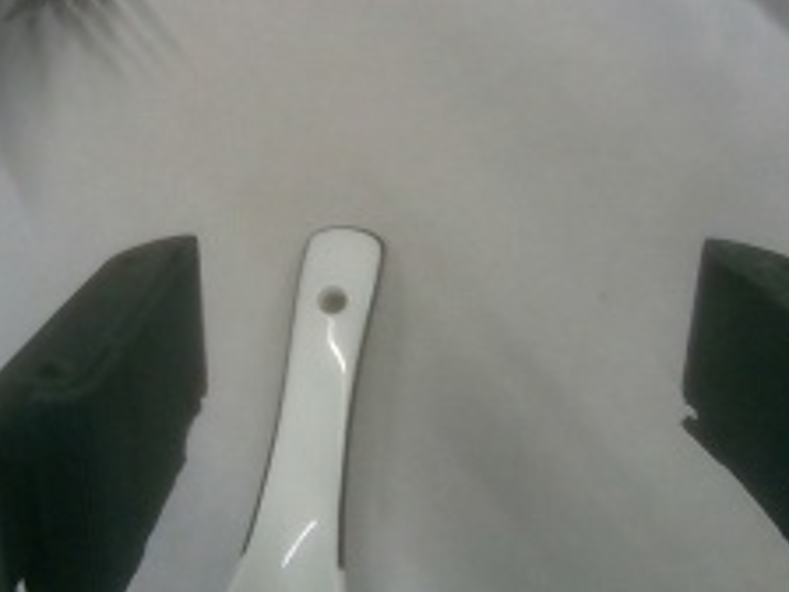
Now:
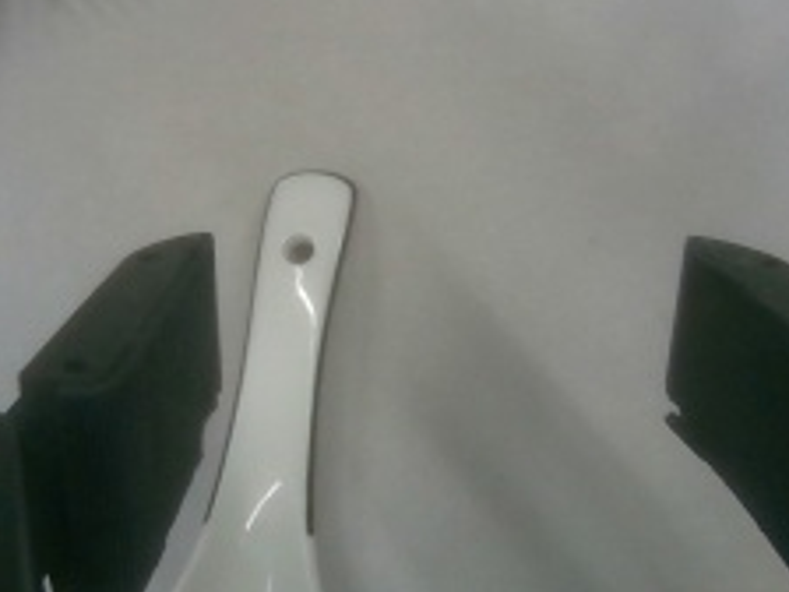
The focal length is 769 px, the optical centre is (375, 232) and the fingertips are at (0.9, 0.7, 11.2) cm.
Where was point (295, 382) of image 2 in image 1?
[329, 425]
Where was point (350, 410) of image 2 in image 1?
[378, 452]
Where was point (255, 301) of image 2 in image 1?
[291, 350]
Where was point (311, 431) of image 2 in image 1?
[343, 471]
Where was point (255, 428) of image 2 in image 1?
[290, 470]
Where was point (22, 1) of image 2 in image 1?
[79, 67]
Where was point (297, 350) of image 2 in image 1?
[331, 396]
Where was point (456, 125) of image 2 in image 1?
[479, 186]
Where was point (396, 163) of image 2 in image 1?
[424, 222]
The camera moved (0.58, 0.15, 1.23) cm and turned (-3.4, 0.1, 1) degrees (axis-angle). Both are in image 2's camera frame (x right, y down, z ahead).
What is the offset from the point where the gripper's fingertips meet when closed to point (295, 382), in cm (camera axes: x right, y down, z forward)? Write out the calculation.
In image 1: (329, 425)
Lens distortion: small
With the camera's turn undone = (329, 425) rotated by (3.4, -0.1, -1) degrees = (331, 378)
Disparity in x = 331 - 295 = 36 px
Pixels from centre = 331 - 375 = -44 px
Depth = (focal length * move right - pixels from centre * move ahead) / disparity = (769 * 0.58 - (-44) * 1.23) / 36 = (446.02 - (-54.12)) / 36 = 500.14 / 36 = 13.9 cm
Right of the camera = (x - centre x) * depth / focal length = (295 - 375) * 13.9 / 769 = -1.4 cm
Down from the camera = (y - centre y) * depth / focal length = (382 - 232) * 13.9 / 769 = 2.7 cm
From the fingertips = (right, down, depth) - fingertips = (-1.4, 2.7, 13.9) - (0.9, 0.7, 11.2) = (-2.3, 2.0, 2.7) cm
Between the fingers? no
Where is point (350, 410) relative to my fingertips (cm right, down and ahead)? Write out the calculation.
In image 1: (378, 452)
Lens distortion: small
With the camera's turn undone = (378, 452) rotated by (3.4, -0.1, -1) degrees = (380, 403)
Disparity in x = 380 - 350 = 30 px
Pixels from centre = 380 - 375 = 5 px
Depth = (focal length * move right - pixels from centre * move ahead) / disparity = (769 * 0.58 - 5 * 1.23) / 30 = (446.02 - 6.15) / 30 = 439.87 / 30 = 14.7 cm
Right of the camera = (x - centre x) * depth / focal length = (350 - 375) * 14.7 / 769 = -0.5 cm
Down from the camera = (y - centre y) * depth / focal length = (410 - 232) * 14.7 / 769 = 3.4 cm
From the fingertips = (right, down, depth) - fingertips = (-0.5, 3.4, 14.7) - (0.9, 0.7, 11.2) = (-1.4, 2.7, 3.5) cm
Between the fingers? no
